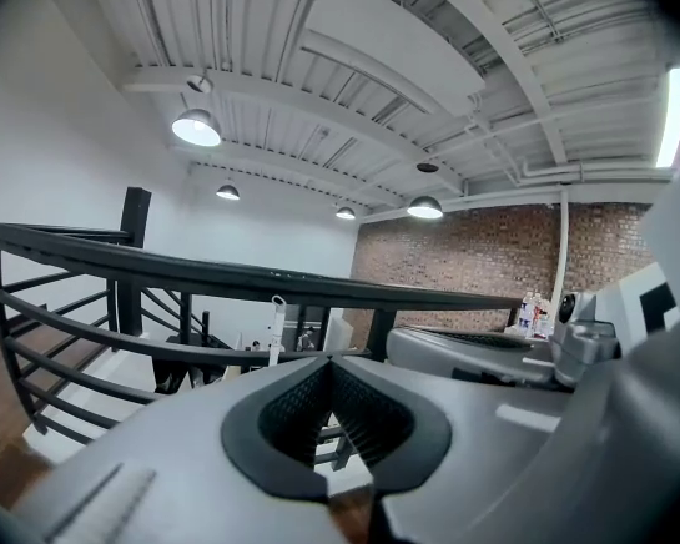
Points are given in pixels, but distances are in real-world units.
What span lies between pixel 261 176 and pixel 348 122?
3.76 metres

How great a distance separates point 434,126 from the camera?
2007mm

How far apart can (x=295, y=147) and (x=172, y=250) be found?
4.03 m

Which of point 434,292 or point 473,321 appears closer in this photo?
point 434,292

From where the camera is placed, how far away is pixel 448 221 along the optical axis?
11.568ft

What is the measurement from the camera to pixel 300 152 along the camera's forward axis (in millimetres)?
3319

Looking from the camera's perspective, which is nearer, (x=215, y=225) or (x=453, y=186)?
(x=453, y=186)

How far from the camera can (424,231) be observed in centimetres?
407.0

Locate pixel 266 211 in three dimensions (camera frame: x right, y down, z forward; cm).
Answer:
(-210.3, -175.1, 500.7)

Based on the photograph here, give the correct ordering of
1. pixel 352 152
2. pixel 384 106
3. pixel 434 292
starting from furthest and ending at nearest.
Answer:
1. pixel 352 152
2. pixel 384 106
3. pixel 434 292

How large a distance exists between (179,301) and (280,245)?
354.9 centimetres

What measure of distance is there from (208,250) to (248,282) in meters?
5.32

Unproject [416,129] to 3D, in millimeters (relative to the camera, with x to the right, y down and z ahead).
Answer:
(1090, -1970, 2157)

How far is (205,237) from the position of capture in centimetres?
434.9

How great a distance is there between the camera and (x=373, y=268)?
5.61 m

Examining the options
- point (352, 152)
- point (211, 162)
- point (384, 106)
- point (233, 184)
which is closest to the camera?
point (384, 106)

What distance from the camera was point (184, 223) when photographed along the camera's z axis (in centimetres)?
402.3

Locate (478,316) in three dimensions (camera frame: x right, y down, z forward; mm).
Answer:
(2339, 748, 2787)

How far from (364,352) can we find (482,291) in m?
3.21

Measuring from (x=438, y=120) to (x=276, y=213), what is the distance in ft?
14.91

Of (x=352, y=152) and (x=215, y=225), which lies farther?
(x=215, y=225)

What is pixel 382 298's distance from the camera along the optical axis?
53.3cm

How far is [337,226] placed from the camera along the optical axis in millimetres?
6124
